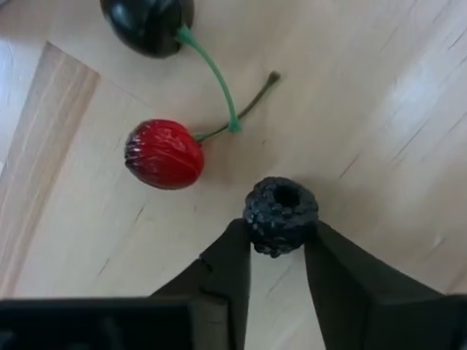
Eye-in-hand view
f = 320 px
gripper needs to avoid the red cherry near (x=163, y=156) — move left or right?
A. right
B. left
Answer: A. right
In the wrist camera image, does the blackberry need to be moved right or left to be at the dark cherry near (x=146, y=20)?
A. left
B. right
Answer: A. left
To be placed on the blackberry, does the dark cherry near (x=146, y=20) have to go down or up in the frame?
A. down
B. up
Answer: A. down
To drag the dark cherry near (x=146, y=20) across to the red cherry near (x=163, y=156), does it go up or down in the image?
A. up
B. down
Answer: B. down
